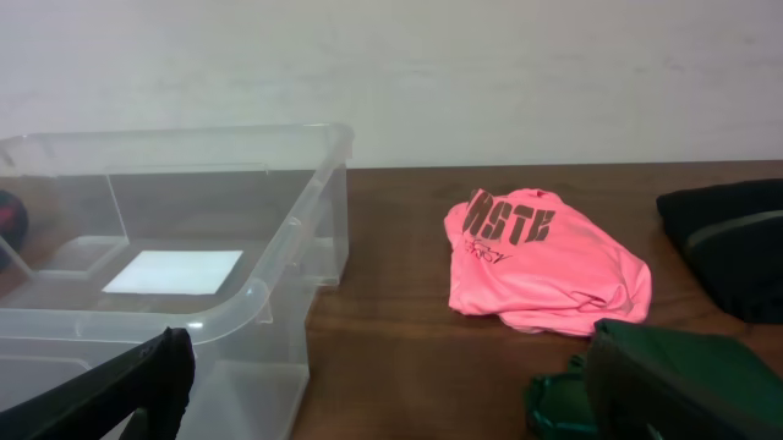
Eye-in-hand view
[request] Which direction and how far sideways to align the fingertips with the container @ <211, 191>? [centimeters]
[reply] Left by 19.3 cm
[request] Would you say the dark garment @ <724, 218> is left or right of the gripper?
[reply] Right
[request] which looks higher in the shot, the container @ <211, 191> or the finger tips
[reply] The container @ <211, 191>
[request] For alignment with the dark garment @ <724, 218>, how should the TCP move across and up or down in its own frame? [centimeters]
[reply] Right by 30.8 cm and down by 7.9 cm
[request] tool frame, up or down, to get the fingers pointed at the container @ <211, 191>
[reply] Down
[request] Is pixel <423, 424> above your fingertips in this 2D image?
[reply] No
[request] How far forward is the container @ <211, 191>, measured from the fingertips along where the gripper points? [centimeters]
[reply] 32.7 cm
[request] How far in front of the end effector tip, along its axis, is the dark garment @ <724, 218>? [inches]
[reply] 10.2 in
